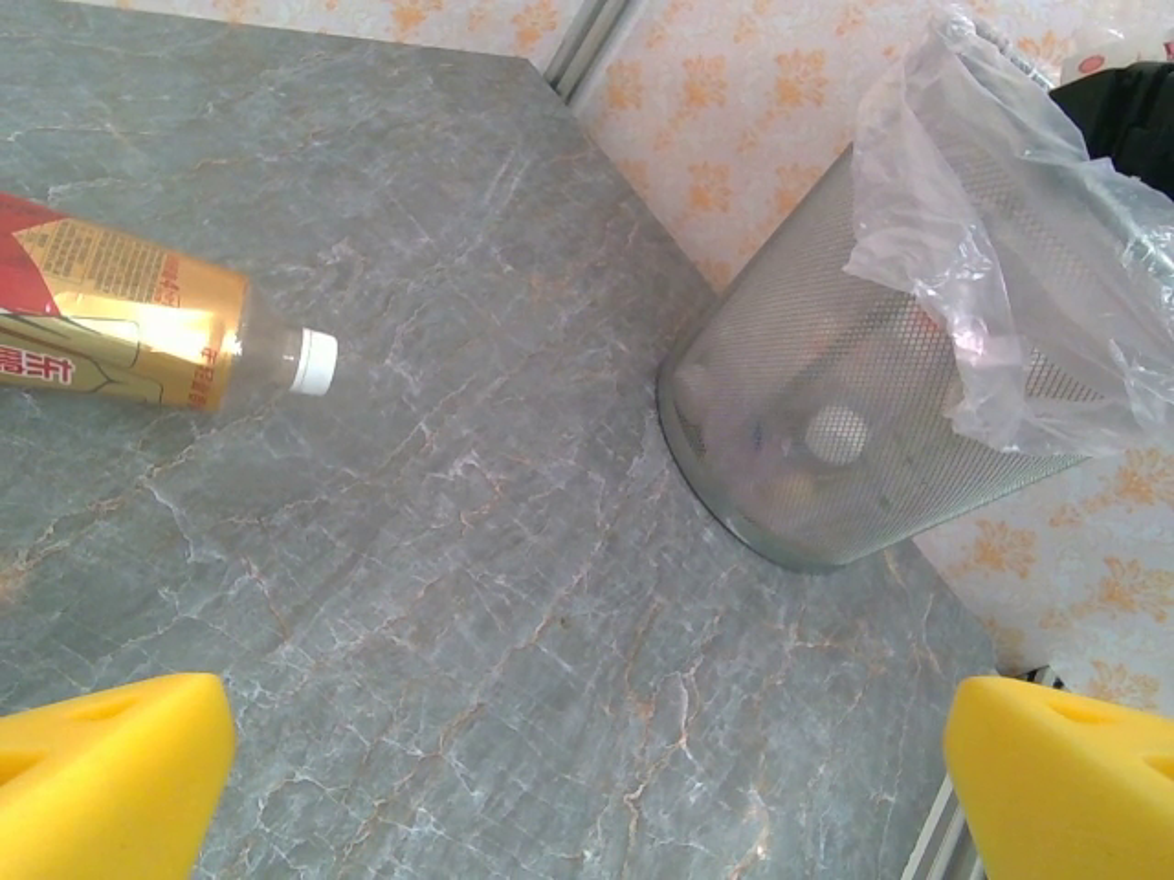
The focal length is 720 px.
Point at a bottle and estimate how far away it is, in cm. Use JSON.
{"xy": [107, 312], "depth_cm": 27.4}
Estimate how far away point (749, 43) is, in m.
0.641
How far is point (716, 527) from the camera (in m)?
0.488
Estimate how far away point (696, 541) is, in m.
0.469
